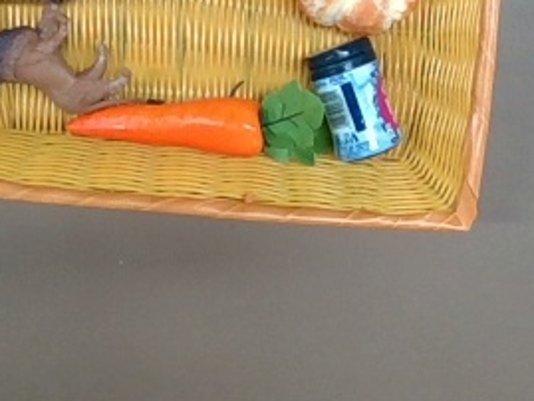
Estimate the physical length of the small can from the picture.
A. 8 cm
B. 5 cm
A. 8 cm
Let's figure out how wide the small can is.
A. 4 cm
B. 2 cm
A. 4 cm
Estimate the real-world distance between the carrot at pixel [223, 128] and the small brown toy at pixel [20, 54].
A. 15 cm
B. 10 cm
A. 15 cm
